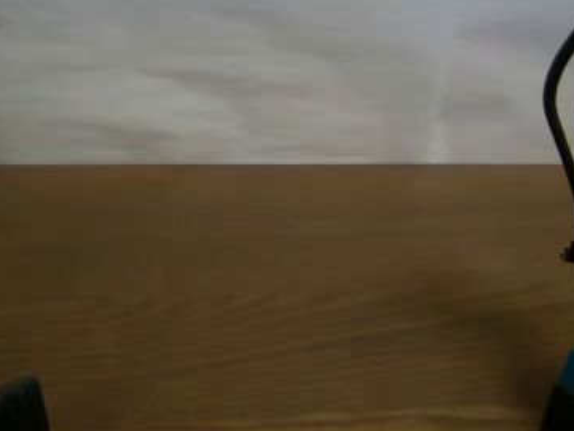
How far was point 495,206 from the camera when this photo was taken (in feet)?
1.875

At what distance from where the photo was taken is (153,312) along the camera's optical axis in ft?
1.281

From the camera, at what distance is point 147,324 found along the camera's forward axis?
37.7 centimetres

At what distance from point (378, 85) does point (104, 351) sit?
16.95 inches

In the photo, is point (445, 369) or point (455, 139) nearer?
point (445, 369)

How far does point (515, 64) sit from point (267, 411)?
51.7 cm

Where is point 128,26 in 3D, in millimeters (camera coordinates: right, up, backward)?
(-170, 203, -557)

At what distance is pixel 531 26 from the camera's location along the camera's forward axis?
59.9 cm

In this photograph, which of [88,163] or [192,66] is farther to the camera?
[88,163]

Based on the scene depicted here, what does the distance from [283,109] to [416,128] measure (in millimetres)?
170

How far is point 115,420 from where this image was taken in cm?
30.2

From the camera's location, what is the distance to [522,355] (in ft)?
1.197

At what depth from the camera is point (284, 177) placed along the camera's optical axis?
2.033 ft

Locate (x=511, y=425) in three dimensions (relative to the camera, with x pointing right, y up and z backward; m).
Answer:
(0.136, -0.127, -0.310)

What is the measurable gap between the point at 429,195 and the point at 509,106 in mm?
171

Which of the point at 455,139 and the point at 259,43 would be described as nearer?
the point at 259,43

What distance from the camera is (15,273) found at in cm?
42.6

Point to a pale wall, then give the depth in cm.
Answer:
(190,31), 56.6 cm
